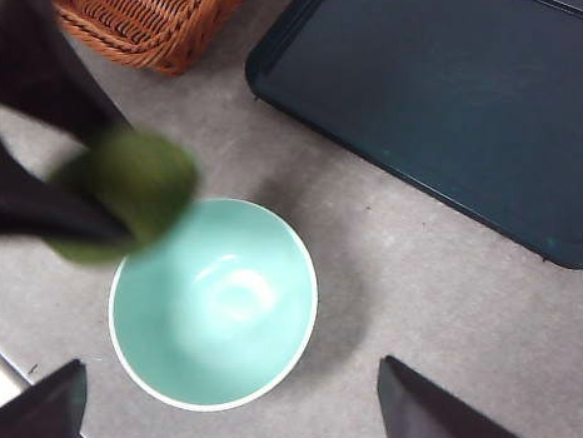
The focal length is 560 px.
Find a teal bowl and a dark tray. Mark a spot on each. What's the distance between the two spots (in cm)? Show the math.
Teal bowl: at (214, 305), depth ≈ 36.6 cm
Dark tray: at (462, 73), depth ≈ 37.5 cm
Offset across the image ≈ 22.4 cm
Depth offset = 37.5 − 36.6 = 0.9 cm
Distance = √(offset across the image² + depth offset²) = √(22.4² + 0.9²) = 22.4 cm
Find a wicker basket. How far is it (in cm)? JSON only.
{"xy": [136, 1], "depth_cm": 45.9}
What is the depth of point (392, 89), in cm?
38.5
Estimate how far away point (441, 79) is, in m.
0.38
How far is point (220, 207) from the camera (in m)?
0.33
